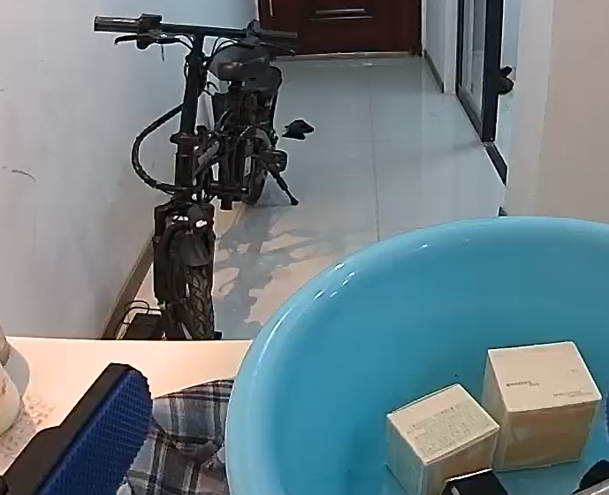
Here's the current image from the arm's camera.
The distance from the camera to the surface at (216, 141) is 1.47 metres.
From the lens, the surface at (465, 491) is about 0.26 metres away.
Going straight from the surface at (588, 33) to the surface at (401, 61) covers 2.63 metres.
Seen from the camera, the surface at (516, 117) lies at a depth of 1.56 metres.
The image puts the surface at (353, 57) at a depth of 3.80 metres.
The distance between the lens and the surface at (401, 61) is 3.69 metres.
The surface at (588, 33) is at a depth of 1.17 metres.
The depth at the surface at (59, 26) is 1.20 metres.
